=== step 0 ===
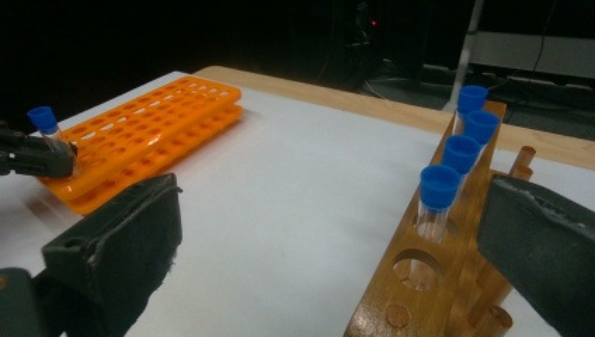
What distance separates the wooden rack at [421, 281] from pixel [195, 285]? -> 176 mm
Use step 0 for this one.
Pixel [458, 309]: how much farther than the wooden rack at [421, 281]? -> 50 mm
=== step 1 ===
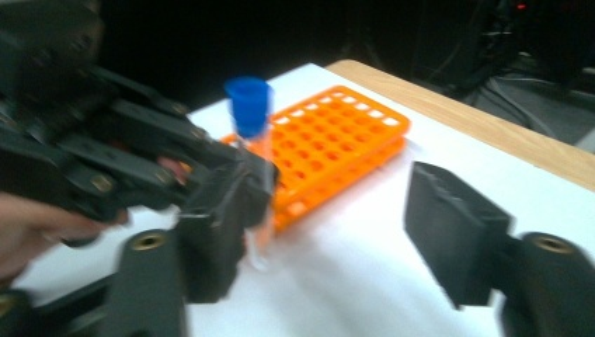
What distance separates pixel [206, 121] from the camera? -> 468 mm
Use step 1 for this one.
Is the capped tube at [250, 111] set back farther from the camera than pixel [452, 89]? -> No
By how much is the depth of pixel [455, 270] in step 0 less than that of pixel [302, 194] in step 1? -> 141 mm
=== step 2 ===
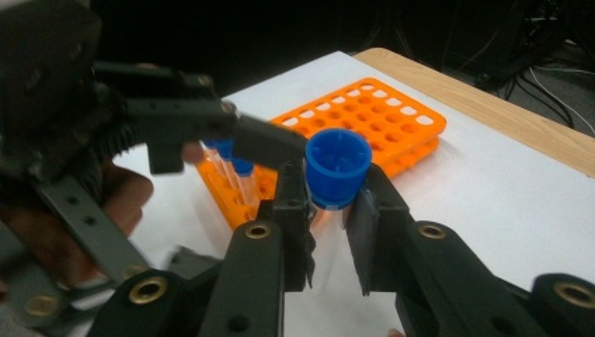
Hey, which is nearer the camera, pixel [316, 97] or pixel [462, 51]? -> Pixel [316, 97]
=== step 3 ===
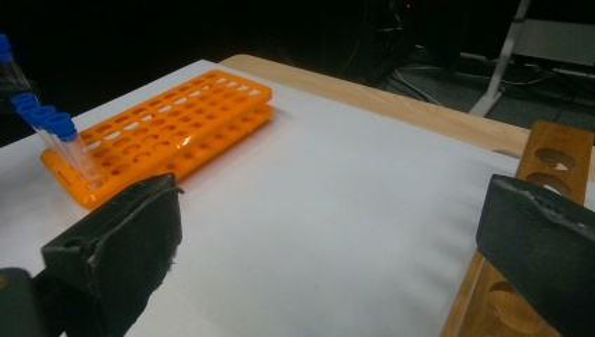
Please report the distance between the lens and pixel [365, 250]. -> 257 mm
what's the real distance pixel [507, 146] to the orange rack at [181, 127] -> 387 mm
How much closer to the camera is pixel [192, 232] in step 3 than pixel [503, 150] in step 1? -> 75 mm
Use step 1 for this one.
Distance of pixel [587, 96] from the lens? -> 1504 mm
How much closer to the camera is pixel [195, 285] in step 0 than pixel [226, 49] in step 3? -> 1239 mm
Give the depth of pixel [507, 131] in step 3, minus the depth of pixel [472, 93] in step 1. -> -1210 mm
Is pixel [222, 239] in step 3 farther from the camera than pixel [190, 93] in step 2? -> Yes
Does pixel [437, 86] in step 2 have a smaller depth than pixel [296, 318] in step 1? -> No
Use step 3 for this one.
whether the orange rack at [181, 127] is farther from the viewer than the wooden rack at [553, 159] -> Yes
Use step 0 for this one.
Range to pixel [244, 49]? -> 1602 mm
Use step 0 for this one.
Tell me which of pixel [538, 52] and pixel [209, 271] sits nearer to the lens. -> Pixel [209, 271]
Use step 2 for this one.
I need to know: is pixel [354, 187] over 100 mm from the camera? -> No
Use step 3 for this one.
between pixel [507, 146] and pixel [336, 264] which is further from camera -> Pixel [507, 146]
